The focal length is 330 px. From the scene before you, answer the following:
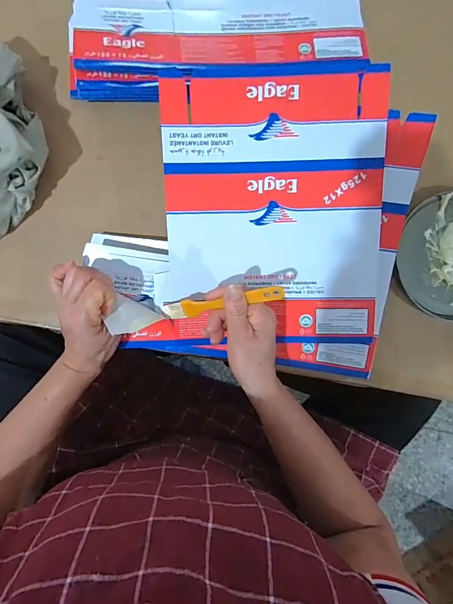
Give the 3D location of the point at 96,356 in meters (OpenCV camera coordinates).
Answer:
(-0.136, 0.057, 0.344)

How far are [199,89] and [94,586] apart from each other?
40.7cm

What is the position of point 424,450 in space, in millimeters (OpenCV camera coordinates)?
(724, 542, 1200)

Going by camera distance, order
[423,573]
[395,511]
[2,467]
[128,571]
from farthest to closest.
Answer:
[395,511]
[423,573]
[2,467]
[128,571]

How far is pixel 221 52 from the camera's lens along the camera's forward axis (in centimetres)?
39.6

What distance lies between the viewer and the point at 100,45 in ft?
1.233

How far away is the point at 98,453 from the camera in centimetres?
41.7

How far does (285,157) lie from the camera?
355mm

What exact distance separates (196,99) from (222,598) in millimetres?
406

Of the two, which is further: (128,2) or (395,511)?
(395,511)

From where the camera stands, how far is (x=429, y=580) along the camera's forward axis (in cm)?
104.0

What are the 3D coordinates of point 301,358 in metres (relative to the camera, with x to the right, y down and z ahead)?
(0.092, 0.069, 0.400)

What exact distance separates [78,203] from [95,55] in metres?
0.165

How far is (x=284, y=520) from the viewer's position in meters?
0.234

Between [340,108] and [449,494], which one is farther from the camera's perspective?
[449,494]

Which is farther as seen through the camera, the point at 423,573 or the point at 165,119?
the point at 423,573

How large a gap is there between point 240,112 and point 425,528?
1475 millimetres

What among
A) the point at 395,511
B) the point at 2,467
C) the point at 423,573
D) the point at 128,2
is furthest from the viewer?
the point at 395,511

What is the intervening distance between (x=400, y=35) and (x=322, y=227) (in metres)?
0.519

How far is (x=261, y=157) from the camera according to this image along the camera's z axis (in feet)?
1.165

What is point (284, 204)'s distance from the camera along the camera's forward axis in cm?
36.4

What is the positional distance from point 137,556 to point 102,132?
43.7 centimetres

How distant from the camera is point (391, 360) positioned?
0.441 meters
